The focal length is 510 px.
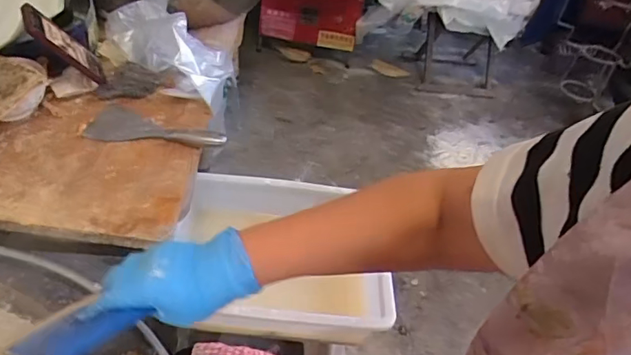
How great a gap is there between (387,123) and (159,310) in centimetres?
154.2

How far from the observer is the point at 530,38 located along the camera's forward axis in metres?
1.776

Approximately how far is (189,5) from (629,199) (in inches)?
40.41

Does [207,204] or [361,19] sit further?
[361,19]

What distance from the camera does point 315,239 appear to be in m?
0.447

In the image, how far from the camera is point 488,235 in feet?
1.162

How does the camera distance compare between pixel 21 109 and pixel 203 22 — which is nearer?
pixel 21 109

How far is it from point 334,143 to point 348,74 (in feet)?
1.458

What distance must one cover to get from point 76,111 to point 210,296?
20.48 inches

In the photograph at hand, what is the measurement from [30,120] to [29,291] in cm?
30.2

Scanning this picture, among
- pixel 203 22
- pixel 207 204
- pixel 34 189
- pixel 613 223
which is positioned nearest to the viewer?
pixel 613 223

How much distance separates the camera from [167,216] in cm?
68.3

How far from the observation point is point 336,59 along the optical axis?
6.971ft

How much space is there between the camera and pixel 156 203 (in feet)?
2.266

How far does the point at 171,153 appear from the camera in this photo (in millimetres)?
774

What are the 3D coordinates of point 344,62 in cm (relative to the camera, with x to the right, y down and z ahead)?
(12.0, -48.3, 213.0)

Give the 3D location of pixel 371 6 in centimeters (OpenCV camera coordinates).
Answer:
(20.9, -64.5, 191.2)

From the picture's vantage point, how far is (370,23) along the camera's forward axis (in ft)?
6.384

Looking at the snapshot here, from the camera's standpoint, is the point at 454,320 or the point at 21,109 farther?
the point at 454,320

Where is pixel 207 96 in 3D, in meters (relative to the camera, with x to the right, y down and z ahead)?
(-0.189, -0.140, 0.869)

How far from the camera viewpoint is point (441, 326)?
4.131 ft

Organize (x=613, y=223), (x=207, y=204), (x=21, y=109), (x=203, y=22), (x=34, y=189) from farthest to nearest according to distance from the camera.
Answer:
(x=203, y=22) > (x=207, y=204) > (x=21, y=109) > (x=34, y=189) > (x=613, y=223)

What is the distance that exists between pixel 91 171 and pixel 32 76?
180mm
